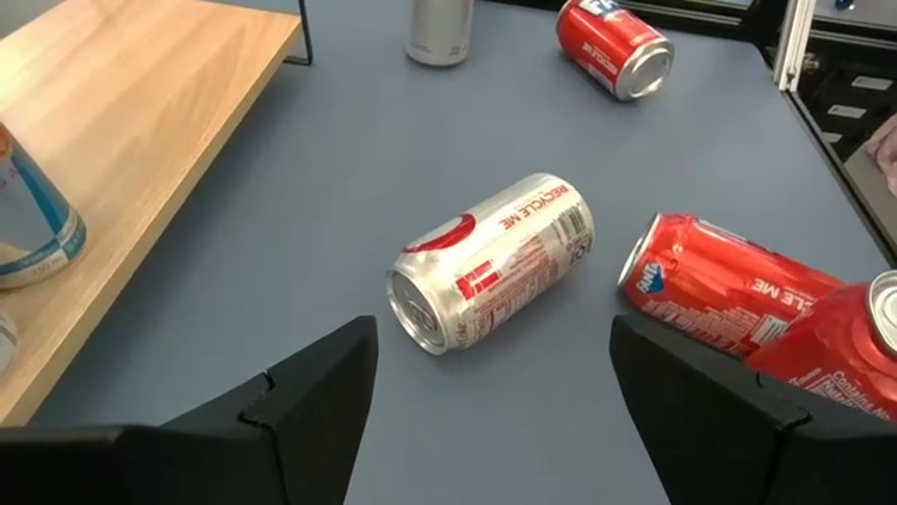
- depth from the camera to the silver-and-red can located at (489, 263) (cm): 23.2
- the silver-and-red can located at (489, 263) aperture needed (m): 0.061
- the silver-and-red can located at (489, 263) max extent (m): 0.127
